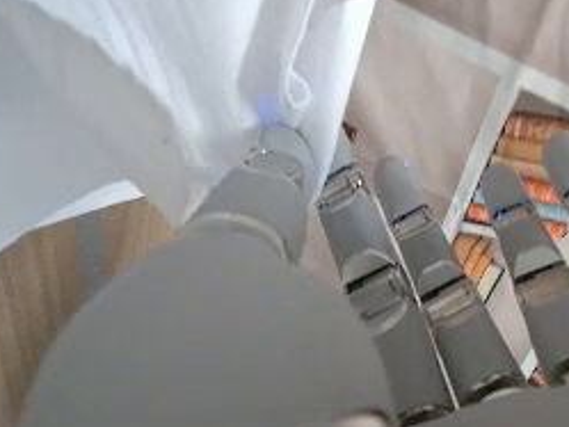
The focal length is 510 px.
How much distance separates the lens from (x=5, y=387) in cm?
36.6

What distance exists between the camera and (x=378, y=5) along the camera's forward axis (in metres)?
0.461

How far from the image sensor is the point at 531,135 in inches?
17.16

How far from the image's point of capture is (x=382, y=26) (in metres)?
0.466

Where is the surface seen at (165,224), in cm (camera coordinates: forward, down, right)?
(44.7, 1.1, -9.1)

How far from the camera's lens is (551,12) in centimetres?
38.2

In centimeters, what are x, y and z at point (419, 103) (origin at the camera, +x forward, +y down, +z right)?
(48.2, -9.7, 13.2)

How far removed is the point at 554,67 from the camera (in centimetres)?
39.9

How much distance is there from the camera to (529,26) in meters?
0.395

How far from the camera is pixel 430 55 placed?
0.454m

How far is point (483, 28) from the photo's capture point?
417 millimetres

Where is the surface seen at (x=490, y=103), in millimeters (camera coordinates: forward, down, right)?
(443, -92, 188)
